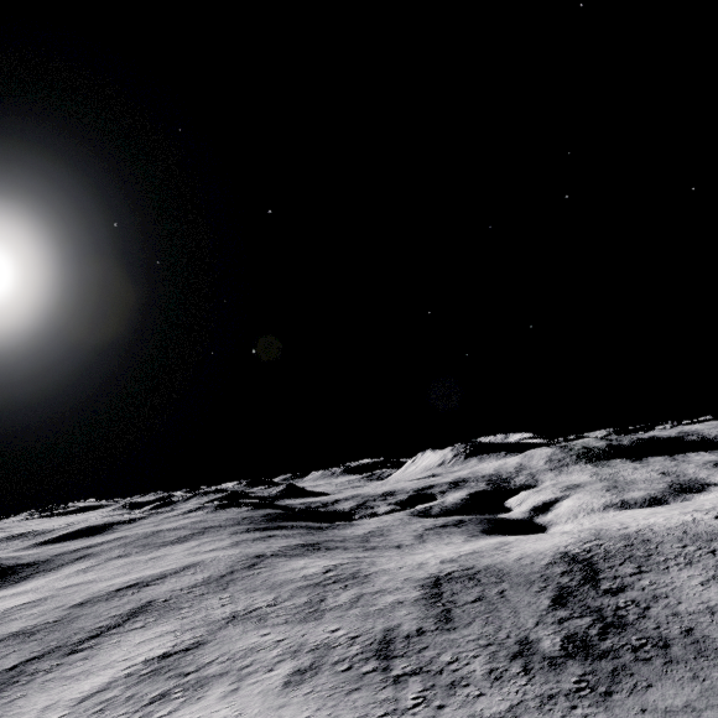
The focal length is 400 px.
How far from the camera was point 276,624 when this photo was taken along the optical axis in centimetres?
4304

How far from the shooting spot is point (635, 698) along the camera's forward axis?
996 inches

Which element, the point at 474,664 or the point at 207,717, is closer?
the point at 207,717

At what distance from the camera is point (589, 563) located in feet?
164

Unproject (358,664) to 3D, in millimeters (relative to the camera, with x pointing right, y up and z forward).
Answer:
(-172, -25749, 32008)

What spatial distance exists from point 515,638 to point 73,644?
52871 millimetres

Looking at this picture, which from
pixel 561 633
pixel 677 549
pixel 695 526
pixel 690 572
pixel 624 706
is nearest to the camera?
pixel 624 706

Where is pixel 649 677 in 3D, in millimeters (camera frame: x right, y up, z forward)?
(19898, -22345, 27396)

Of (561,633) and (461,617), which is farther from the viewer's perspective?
(461,617)

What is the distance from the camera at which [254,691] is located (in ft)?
97.4

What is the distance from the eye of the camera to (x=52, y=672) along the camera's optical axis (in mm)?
40684

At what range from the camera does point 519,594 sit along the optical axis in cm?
4330

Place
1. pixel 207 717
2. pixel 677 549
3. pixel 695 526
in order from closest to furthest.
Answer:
pixel 207 717, pixel 677 549, pixel 695 526

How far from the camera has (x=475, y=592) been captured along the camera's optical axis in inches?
1780

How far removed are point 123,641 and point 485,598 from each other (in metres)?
43.3

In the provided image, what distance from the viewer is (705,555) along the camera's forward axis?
48186mm

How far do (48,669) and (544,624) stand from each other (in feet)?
174

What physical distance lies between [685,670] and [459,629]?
54.0 feet

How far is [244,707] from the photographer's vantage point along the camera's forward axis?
27491mm

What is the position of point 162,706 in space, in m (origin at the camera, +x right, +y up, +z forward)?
(-15.71, -28.02, 29.92)

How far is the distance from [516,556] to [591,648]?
26.3m

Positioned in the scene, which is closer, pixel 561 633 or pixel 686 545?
pixel 561 633

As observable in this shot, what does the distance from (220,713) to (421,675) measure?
48.9 ft
